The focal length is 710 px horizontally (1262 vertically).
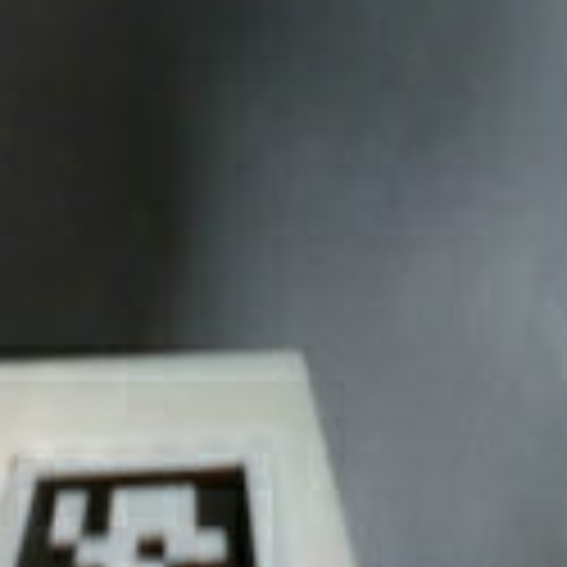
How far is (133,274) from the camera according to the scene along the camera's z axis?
0.12 m

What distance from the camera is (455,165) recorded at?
0.12m

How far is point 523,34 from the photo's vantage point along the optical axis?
0.382 feet

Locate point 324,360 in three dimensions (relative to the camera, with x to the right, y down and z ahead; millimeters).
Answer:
(7, 7, 123)

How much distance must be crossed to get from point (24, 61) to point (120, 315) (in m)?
0.03

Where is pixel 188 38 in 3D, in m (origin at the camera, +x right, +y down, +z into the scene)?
(-0.015, -0.021, 0.110)

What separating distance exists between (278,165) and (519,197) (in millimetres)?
39

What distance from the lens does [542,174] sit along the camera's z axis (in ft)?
0.40

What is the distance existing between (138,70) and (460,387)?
0.06 metres

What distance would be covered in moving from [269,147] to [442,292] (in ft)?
0.11

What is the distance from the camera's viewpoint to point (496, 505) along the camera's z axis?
0.431ft

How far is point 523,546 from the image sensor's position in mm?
133

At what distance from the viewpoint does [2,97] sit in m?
0.11

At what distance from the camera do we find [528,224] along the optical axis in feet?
0.40

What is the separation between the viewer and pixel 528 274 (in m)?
0.12

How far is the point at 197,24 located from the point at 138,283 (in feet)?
0.08

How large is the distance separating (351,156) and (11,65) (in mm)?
54

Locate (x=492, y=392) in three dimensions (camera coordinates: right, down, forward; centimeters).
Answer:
(3.5, 1.1, 12.7)
